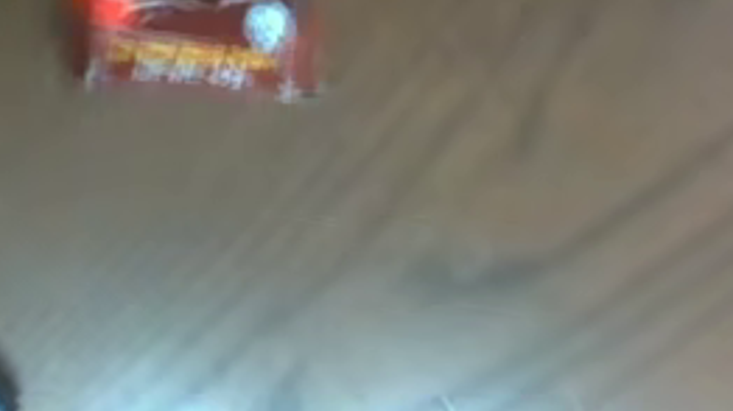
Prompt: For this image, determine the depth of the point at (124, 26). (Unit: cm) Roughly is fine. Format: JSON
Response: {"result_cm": 24}

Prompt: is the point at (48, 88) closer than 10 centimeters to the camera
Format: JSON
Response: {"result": false}

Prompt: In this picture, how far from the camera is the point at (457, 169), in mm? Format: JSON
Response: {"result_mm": 315}

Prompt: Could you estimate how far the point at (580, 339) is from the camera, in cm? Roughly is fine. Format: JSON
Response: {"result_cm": 34}

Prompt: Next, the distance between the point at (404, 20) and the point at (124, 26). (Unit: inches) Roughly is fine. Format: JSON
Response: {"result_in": 4}

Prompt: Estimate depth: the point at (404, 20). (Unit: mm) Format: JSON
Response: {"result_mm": 301}

